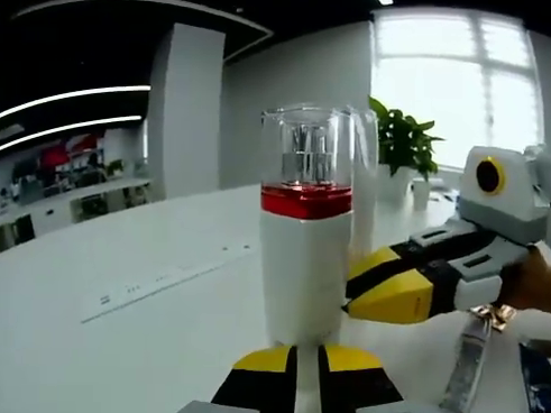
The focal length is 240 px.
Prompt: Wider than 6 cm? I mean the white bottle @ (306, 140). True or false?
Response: false

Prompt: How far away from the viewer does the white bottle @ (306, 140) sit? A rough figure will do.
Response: roughly 9 cm

